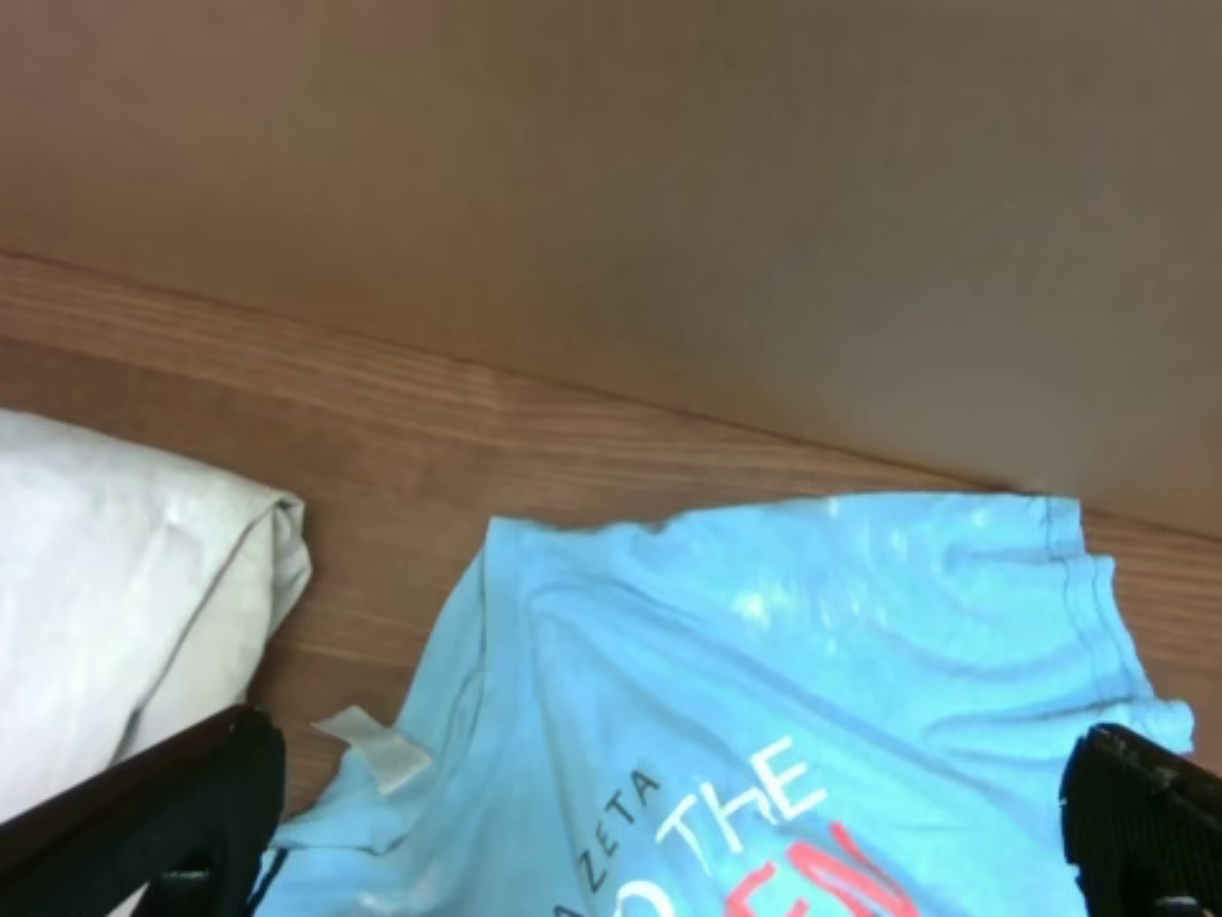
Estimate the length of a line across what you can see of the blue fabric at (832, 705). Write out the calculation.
Real size ≈ 38.9 cm
Edge pixels: (406, 705), (1179, 705)
Size in the image = 1179 - 406 = 773 px
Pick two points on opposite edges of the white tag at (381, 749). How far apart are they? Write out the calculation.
Real size ≈ 4.6 cm
Edge pixels: (342, 710), (411, 779)
Size in the image = √((411 - 342)² + (779 - 710)²) = 98 px
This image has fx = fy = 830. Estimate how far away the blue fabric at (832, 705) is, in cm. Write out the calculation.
Depth = focal length · real size / size in the image = 830 · 38.9 / 773 = 41.8 cm
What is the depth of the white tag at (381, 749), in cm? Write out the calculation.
Depth = focal length · real size / size in the image = 830 · 4.6 / 98 = 39.0 cm
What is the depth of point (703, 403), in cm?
44.1
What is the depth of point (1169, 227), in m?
0.244
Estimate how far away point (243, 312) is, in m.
0.451
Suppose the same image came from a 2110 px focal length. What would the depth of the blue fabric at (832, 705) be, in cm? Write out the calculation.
Depth = focal length · real size / size in the image = 2110 · 38.9 / 773 = 106.2 cm
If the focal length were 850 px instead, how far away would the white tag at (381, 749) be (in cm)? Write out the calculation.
Depth = focal length · real size / size in the image = 850 · 4.6 / 98 = 39.9 cm
